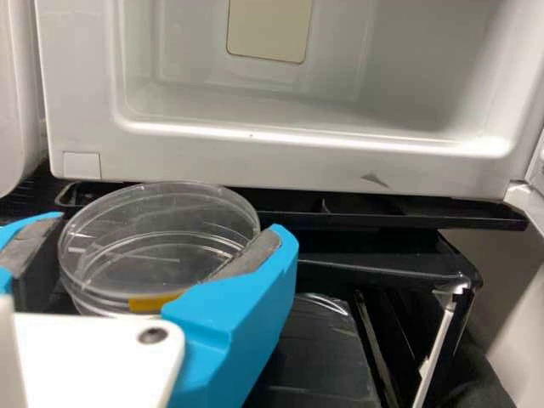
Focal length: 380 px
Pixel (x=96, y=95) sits 20.9 cm from the camera.
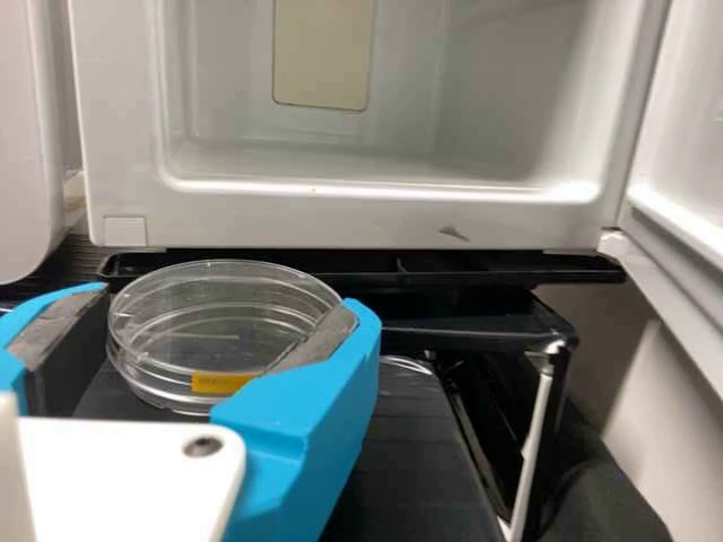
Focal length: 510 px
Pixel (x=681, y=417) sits 32.4 cm from the camera.
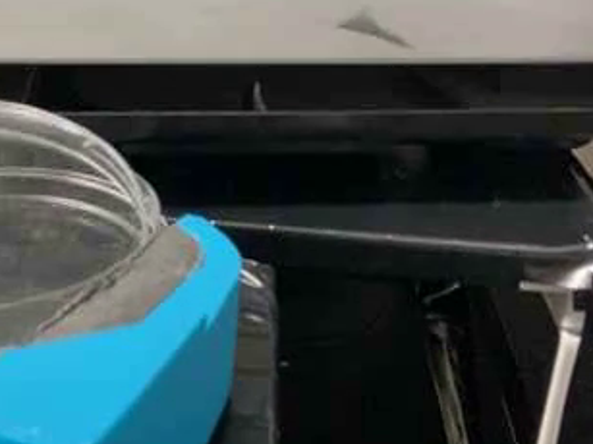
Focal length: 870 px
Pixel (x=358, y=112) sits 25.6 cm from the camera.
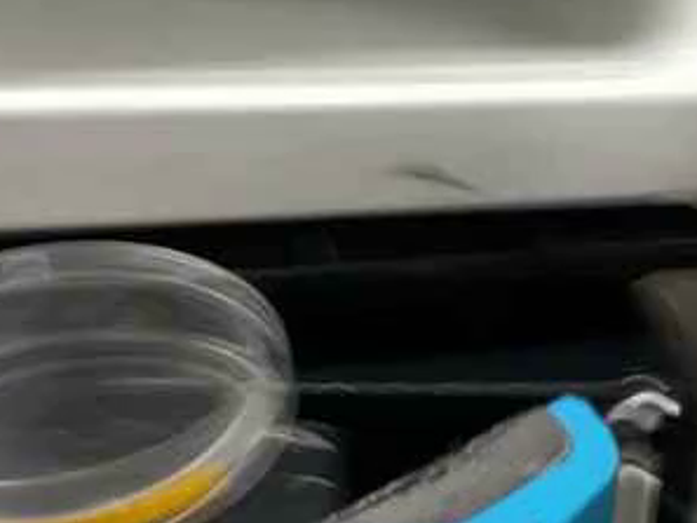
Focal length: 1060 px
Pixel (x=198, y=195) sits 29.1 cm from the camera.
